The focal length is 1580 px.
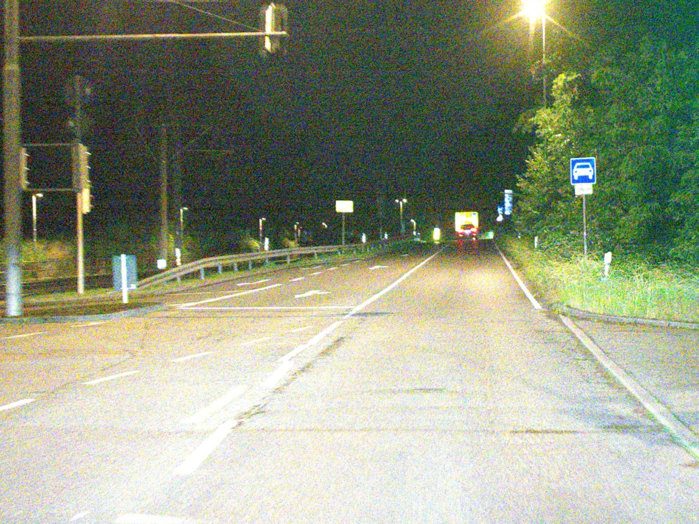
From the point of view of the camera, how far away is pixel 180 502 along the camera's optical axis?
913cm

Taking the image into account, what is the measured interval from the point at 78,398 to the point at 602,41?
3215cm

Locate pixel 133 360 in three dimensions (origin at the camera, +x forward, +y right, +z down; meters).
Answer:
(19.41, -2.64, 1.20)

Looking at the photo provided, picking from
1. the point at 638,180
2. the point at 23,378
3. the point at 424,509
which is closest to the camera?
the point at 424,509

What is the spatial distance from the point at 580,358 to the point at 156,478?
35.7ft

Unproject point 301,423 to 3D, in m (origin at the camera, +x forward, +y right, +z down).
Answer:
(13.24, -0.40, 1.34)

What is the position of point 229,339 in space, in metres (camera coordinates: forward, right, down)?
(23.54, -1.79, 1.15)

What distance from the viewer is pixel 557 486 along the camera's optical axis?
32.3ft

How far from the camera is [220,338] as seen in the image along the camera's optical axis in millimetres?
23626

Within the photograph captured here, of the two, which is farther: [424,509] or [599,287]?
[599,287]

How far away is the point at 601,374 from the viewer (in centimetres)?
1765

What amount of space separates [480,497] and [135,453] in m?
2.98

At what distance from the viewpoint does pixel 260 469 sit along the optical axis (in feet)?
34.4

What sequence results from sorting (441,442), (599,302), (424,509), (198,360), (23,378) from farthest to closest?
(599,302), (198,360), (23,378), (441,442), (424,509)

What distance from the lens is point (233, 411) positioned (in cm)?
1398

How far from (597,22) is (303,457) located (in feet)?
137

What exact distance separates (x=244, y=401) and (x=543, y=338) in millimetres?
9565

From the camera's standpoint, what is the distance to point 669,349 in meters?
21.1

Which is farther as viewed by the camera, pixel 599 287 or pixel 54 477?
pixel 599 287

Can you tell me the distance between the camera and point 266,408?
47.3 feet

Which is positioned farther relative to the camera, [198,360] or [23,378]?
[198,360]

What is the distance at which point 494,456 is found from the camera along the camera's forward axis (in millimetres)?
11168

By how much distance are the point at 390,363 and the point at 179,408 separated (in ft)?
17.4
